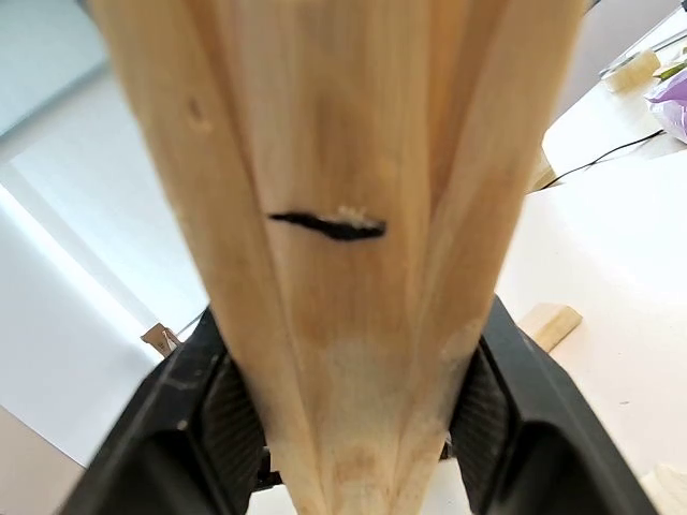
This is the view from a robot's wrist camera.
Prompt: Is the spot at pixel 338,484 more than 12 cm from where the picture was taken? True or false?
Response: false

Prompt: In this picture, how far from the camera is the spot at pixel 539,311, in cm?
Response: 31.1

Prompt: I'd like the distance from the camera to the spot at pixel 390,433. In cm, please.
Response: 7.2

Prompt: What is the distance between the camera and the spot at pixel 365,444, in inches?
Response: 2.9

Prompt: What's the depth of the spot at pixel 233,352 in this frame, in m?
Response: 0.059

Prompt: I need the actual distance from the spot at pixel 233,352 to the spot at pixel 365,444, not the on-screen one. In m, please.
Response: 0.038

